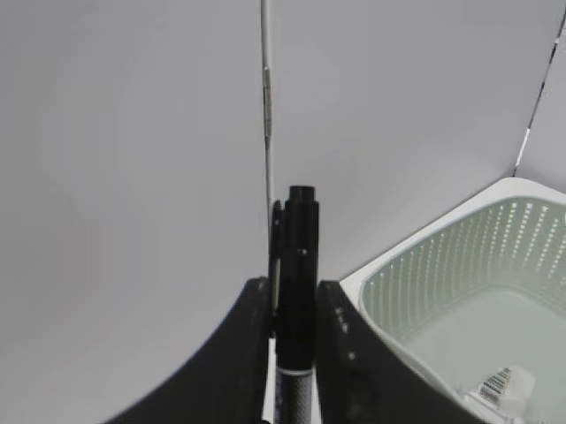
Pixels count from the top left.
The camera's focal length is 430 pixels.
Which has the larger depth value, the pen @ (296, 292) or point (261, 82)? Point (261, 82) sits farther back.
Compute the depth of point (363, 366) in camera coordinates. 0.077 m from the camera.
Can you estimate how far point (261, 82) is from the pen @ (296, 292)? Somewhere around 0.164 m.
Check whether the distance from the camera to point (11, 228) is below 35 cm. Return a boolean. true
